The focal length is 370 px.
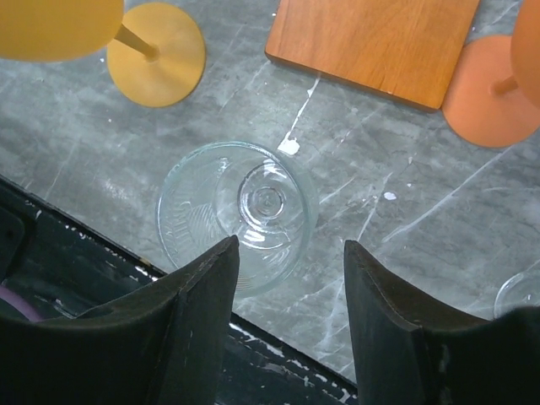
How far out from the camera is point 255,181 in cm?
26.9

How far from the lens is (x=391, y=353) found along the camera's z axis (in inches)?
2.43

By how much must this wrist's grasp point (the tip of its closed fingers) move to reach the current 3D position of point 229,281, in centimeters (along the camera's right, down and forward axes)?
(-2.2, 1.0, -1.7)

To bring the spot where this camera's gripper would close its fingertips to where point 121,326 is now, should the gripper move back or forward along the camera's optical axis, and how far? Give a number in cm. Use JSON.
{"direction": "back", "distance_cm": 8.7}

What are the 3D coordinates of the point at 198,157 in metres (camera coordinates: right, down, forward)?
(-0.052, -0.033, 0.274)

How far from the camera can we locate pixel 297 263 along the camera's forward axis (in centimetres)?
26.9

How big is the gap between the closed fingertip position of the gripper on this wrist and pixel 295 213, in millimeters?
118

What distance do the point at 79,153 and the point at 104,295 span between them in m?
0.111

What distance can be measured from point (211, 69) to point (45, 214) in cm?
17.2

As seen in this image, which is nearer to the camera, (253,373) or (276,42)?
(276,42)

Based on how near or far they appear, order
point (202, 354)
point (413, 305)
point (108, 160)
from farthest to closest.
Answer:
point (108, 160) → point (202, 354) → point (413, 305)

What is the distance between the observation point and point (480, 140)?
23.7 cm

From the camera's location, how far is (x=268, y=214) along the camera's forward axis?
26.9cm

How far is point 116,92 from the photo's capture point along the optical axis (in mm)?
283

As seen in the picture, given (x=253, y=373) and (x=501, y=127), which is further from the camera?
(x=253, y=373)

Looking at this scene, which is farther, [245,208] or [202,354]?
[245,208]

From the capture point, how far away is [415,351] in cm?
4.8

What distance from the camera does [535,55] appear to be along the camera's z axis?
0.121 meters

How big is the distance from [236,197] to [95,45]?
13.2cm

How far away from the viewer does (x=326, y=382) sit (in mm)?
272

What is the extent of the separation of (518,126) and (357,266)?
199 millimetres

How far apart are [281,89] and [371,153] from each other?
7.9cm

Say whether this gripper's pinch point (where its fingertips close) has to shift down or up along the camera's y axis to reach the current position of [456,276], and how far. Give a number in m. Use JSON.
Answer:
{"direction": "down", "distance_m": 0.035}

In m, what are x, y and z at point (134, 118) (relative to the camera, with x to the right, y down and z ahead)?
(-0.100, -0.063, 0.282)

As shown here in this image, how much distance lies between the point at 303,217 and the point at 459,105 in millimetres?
133

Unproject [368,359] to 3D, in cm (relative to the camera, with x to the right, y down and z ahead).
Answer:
(2.3, 3.7, 8.3)

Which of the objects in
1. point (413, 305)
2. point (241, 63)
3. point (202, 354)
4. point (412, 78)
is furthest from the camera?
point (241, 63)
